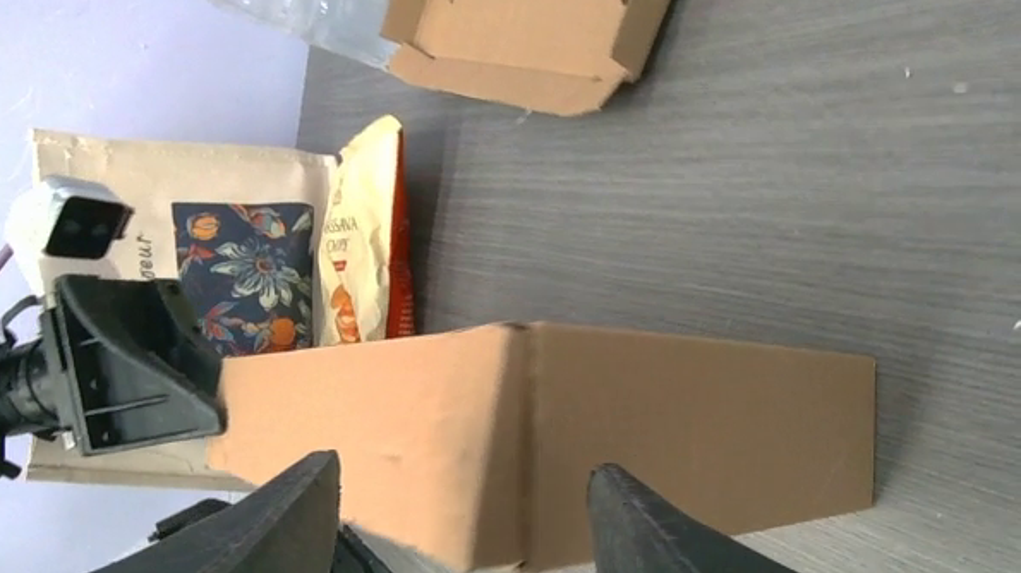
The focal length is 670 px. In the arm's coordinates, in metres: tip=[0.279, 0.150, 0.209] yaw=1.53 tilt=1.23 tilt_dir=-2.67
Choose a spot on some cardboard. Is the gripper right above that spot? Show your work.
Cardboard: pixel (469, 438)
Where the gripper would land: (546, 467)
Error right in the image ≈ -0.011 m
Error up in the image ≈ 0.008 m
Image right, in the arm's axes = (cos(yaw), sin(yaw)) = (cos(1.53), sin(1.53)) = (0.041, 0.999)
Image up, in the arm's axes = (-sin(yaw), cos(yaw)) = (-0.999, 0.041)
Move = error right × image right + error up × image up = -0.011 × (0.041, 0.999) + 0.008 × (-0.999, 0.041) = (-0.008, -0.011) m
New position = tip + move = (0.279, 0.150) + (-0.008, -0.011) = (0.271, 0.139) m
Length of the move = √((-0.008)² + (-0.011)²) = 0.014 m
Lined up (within 0.02 m)? 0.014 < 0.02, so yes
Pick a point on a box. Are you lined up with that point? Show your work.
Box: pixel (534, 43)
Where the gripper would land: (546, 467)
Error right in the image ≈ -0.191 m
Error up in the image ≈ 0.268 m
Image right, in the arm's axes = (cos(yaw), sin(yaw)) = (cos(1.53), sin(1.53)) = (0.041, 0.999)
Image up, in the arm's axes = (-sin(yaw), cos(yaw)) = (-0.999, 0.041)
Move = error right × image right + error up × image up = -0.191 × (0.041, 0.999) + 0.268 × (-0.999, 0.041) = (-0.276, -0.180) m
New position = tip + move = (0.279, 0.150) + (-0.276, -0.180) = (0.003, -0.030) m
Length of the move = √((-0.276)² + (-0.180)²) = 0.330 m
Lined up (within 0.02 m)? 0.330 ≥ 0.02, so no
